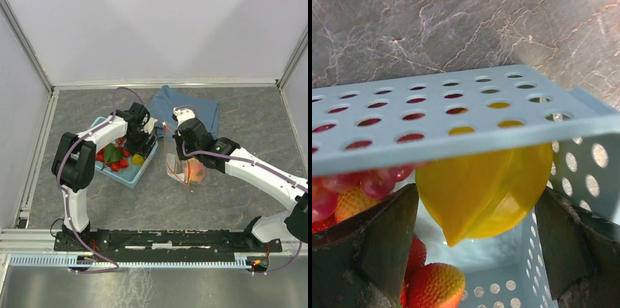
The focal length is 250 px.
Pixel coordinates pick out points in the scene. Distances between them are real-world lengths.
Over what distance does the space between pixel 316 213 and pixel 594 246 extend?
0.396ft

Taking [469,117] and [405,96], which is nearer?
[469,117]

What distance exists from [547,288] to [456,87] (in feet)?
0.516

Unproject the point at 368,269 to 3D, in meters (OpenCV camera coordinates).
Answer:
(-0.031, 0.037, 0.081)

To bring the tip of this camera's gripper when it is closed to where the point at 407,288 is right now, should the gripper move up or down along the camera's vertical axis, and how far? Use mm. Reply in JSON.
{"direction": "down", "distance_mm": 64}

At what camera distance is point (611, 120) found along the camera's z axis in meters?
0.062

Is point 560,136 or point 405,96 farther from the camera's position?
point 405,96

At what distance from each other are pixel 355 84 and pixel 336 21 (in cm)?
2.8

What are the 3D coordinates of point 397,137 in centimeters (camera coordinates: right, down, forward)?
(-2.0, -0.5, 7.3)

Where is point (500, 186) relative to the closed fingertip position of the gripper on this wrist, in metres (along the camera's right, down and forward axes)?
(0.009, -0.006, -0.048)

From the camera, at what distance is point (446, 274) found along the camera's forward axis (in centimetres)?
16.0

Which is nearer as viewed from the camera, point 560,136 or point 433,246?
point 560,136

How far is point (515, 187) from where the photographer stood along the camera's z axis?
10.5 cm

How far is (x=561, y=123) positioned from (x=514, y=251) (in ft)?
0.630

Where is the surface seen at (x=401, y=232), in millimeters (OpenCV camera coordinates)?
(-29, 35, 114)

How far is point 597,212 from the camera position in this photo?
0.096m

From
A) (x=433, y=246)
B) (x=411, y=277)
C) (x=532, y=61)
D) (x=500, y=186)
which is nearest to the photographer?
(x=500, y=186)

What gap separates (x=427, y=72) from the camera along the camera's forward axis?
131 millimetres

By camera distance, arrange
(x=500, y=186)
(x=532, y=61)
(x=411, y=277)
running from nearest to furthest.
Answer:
1. (x=500, y=186)
2. (x=532, y=61)
3. (x=411, y=277)

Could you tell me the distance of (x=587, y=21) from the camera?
12.4cm

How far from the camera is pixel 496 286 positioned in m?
0.224

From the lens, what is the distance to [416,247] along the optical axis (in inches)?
6.79

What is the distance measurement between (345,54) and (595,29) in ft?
0.416

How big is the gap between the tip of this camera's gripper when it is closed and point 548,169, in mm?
51

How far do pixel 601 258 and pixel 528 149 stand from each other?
48 millimetres

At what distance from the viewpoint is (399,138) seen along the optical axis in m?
0.073

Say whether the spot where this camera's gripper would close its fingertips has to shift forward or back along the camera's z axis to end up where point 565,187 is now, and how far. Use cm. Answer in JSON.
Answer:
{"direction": "back", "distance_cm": 3.0}
